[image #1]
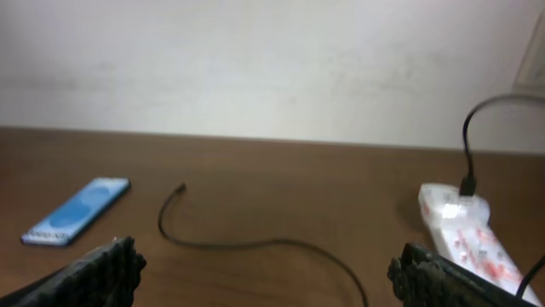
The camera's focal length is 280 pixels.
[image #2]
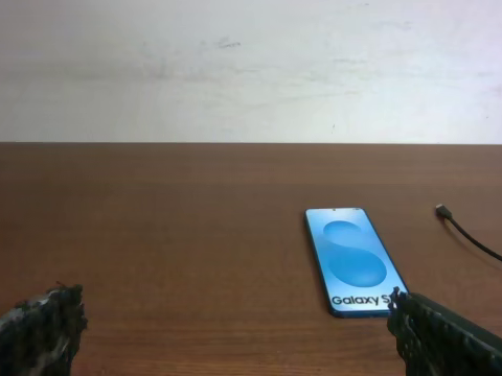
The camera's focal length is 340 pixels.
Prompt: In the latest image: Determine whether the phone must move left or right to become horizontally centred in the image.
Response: Left.

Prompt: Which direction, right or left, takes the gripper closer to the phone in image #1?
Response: Left.

